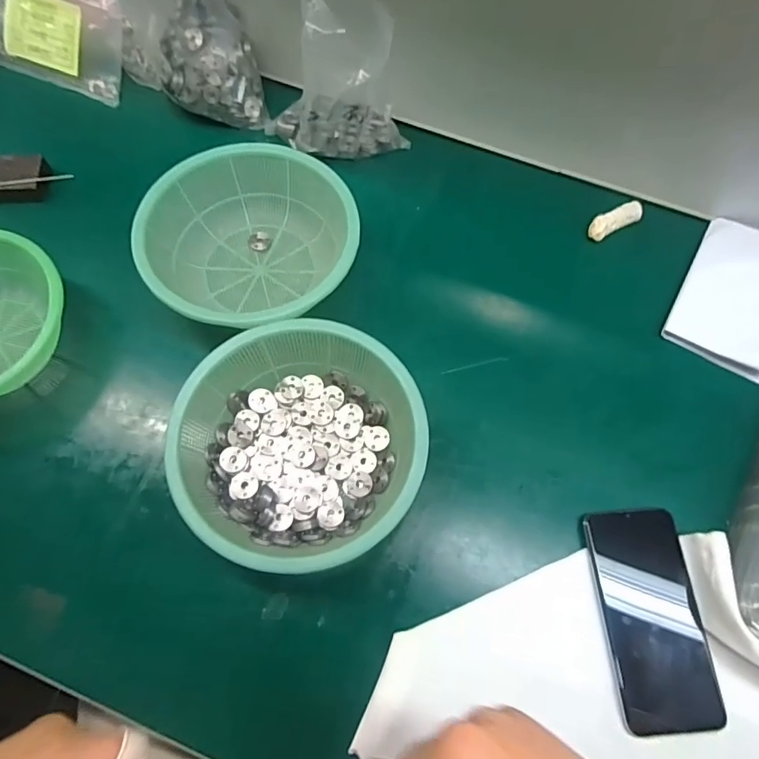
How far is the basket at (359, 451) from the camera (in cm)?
39.1
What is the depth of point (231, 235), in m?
0.417
